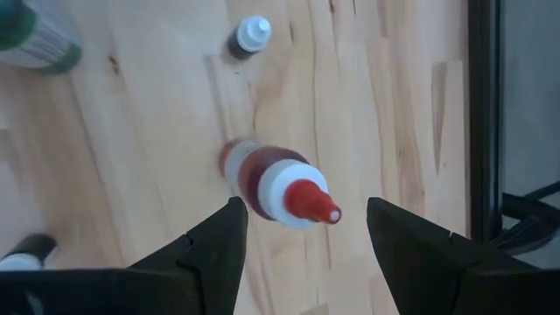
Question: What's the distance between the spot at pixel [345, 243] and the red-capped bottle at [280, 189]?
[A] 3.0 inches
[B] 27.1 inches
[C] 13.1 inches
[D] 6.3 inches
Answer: [D]

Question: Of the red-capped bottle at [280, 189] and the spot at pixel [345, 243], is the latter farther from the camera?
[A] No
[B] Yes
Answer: [B]

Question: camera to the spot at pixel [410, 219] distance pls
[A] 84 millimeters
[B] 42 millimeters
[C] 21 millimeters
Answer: [A]

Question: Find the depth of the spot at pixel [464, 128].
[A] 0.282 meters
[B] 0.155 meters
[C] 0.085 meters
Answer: [A]

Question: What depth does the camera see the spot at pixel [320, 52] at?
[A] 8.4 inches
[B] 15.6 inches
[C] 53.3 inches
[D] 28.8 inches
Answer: [A]

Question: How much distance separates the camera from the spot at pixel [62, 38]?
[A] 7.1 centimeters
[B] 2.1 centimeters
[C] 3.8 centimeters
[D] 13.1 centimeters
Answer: [D]

